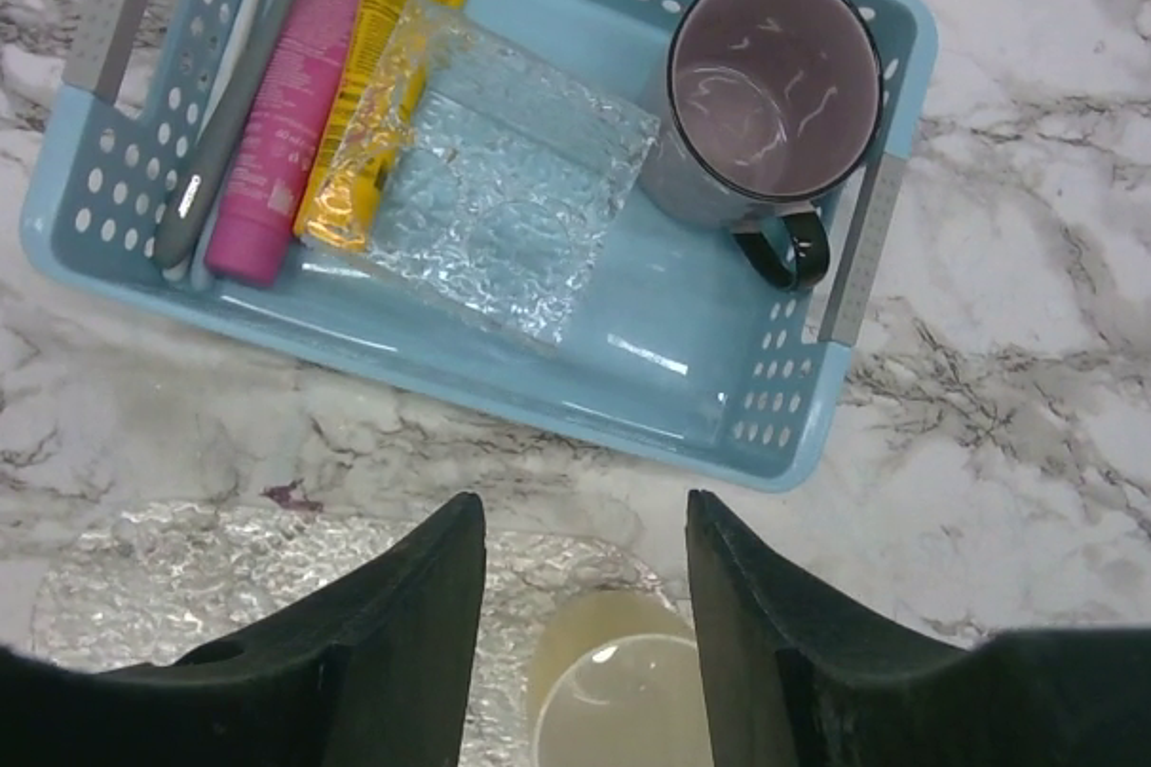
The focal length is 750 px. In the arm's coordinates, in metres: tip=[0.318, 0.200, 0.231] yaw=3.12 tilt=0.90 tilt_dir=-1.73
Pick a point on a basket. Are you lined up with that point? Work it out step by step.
Basket: at (680, 365)
Going straight down, the gripper lands at: (531, 463)
Gap right in the picture ≈ 0.074 m
Gap up in the picture ≈ 0.047 m
Picture right, in the arm's axes = (cos(yaw), sin(yaw)) = (cos(3.12), sin(3.12)) = (-1.000, 0.022)
Picture up, in the arm's axes = (-sin(yaw), cos(yaw)) = (-0.022, -1.000)
Move = gap right × picture right + gap up × picture up = 0.074 × (-1.000, 0.022) + 0.047 × (-0.022, -1.000) = (-0.075, -0.045) m
New position = tip + move = (0.318, 0.200) + (-0.075, -0.045) = (0.243, 0.155) m
Length of the move = √((-0.075)² + (-0.045)²) = 0.087 m
Lined up (within 0.02 m)? 0.087 ≥ 0.02, so no
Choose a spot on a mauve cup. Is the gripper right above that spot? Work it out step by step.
Mauve cup: at (766, 93)
Going straight down, the gripper lands at: (531, 463)
Gap right in the picture ≈ 0.109 m
Gap up in the picture ≈ 0.171 m
Picture right, in the arm's axes = (cos(yaw), sin(yaw)) = (cos(3.12), sin(3.12)) = (-1.000, 0.022)
Picture up, in the arm's axes = (-sin(yaw), cos(yaw)) = (-0.022, -1.000)
Move = gap right × picture right + gap up × picture up = 0.109 × (-1.000, 0.022) + 0.171 × (-0.022, -1.000) = (-0.113, -0.169) m
New position = tip + move = (0.318, 0.200) + (-0.113, -0.169) = (0.205, 0.031) m
Length of the move = √((-0.113)² + (-0.169)²) = 0.203 m
Lined up (within 0.02 m)? 0.203 ≥ 0.02, so no
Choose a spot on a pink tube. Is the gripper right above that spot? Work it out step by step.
Pink tube: at (285, 128)
Going straight down, the gripper lands at: (531, 463)
Gap right in the picture ≈ -0.104 m
Gap up in the picture ≈ 0.146 m
Picture right, in the arm's axes = (cos(yaw), sin(yaw)) = (cos(3.12), sin(3.12)) = (-1.000, 0.022)
Picture up, in the arm's axes = (-sin(yaw), cos(yaw)) = (-0.022, -1.000)
Move = gap right × picture right + gap up × picture up = -0.104 × (-1.000, 0.022) + 0.146 × (-0.022, -1.000) = (0.101, -0.148) m
New position = tip + move = (0.318, 0.200) + (0.101, -0.148) = (0.419, 0.052) m
Length of the move = √(0.101² + (-0.148)²) = 0.179 m
Lined up (within 0.02 m)? 0.179 ≥ 0.02, so no
